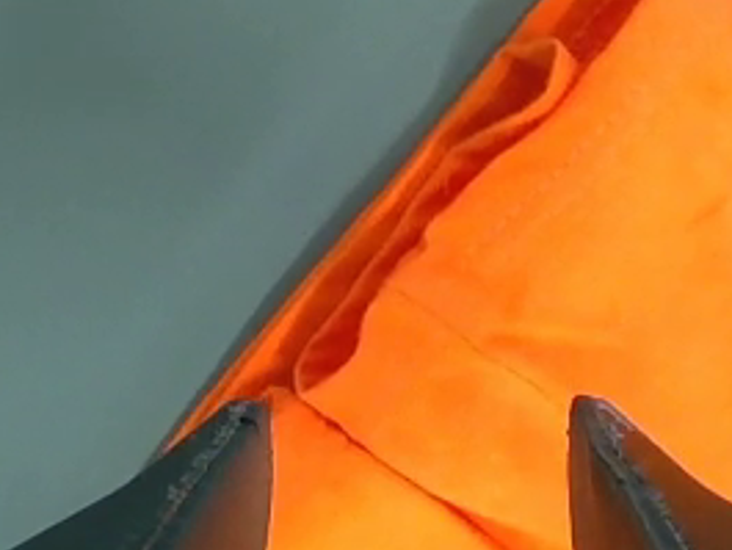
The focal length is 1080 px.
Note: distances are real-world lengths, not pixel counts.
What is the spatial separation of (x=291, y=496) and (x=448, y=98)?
3.44 inches

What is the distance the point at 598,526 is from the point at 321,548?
0.116 metres

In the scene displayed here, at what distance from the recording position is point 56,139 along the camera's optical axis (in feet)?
0.667

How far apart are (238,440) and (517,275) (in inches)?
4.27

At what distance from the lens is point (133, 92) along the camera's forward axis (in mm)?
206

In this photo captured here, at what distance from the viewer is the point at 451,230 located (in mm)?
213

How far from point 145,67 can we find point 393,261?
61 millimetres

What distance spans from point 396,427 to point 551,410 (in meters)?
0.036

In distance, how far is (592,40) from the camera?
0.210 m

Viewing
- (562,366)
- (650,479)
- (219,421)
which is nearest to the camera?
(650,479)

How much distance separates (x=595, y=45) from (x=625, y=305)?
0.058 meters

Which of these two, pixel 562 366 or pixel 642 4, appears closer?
pixel 642 4

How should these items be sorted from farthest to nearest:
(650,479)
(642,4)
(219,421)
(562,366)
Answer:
(562,366) > (642,4) > (219,421) > (650,479)

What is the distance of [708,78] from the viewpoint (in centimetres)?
21.8

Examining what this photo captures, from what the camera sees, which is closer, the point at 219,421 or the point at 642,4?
the point at 219,421

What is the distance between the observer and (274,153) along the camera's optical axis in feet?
0.706

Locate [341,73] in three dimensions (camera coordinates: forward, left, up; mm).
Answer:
(216, 5, 40)

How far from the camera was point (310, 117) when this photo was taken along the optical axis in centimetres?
21.6

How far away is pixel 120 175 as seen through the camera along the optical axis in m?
0.208

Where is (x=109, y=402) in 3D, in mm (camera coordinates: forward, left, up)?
(215, 51, -25)

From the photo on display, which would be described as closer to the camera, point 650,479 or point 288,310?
point 650,479

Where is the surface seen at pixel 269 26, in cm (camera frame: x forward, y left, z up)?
(21.0, 1.9, 4.8)

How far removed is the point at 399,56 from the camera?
0.218m
